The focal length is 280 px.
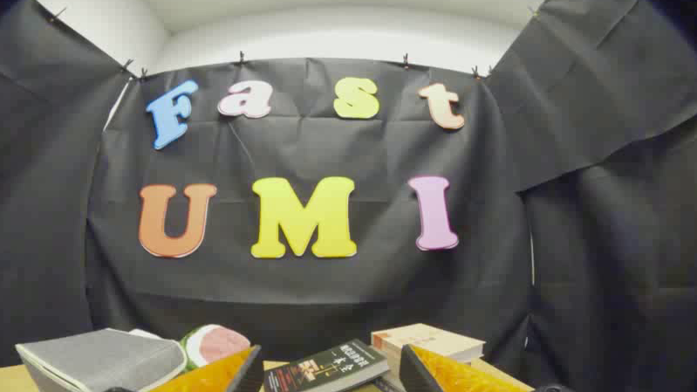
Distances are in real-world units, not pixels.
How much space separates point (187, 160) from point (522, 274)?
1.416m

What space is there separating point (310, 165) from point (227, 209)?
352 millimetres

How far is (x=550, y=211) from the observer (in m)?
0.841

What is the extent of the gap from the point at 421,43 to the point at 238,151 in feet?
4.015

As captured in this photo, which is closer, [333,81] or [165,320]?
[165,320]

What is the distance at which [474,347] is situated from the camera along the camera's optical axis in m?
0.441

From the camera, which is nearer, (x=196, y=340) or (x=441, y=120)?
(x=196, y=340)

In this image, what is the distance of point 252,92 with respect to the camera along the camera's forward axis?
1.114m

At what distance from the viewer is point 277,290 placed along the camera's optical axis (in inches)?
33.18

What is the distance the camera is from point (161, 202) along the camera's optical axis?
0.916 m

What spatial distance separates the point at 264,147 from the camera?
102.2 cm

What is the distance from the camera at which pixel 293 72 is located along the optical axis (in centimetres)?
115.8

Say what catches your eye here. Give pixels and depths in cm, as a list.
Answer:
- dark book (324,374): 45.1 cm

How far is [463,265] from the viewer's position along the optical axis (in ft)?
3.049

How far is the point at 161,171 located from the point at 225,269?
0.548 m

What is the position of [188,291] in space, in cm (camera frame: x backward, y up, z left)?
(-79.9, -36.2, 55.0)

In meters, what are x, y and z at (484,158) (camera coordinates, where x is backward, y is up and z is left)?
(-1.063, 0.190, -0.563)

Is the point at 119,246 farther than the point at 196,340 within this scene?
Yes
